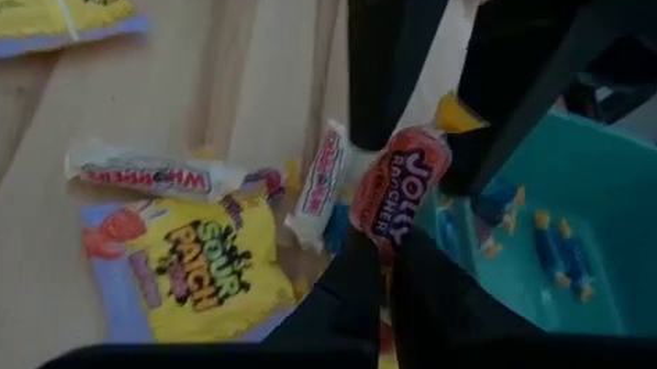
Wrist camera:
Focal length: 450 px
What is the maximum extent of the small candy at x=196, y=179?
7.6 centimetres
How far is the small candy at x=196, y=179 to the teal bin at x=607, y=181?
27.3 centimetres
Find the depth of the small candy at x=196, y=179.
19.8 centimetres
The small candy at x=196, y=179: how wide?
1.6 centimetres
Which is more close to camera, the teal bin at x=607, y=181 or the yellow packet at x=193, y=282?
The yellow packet
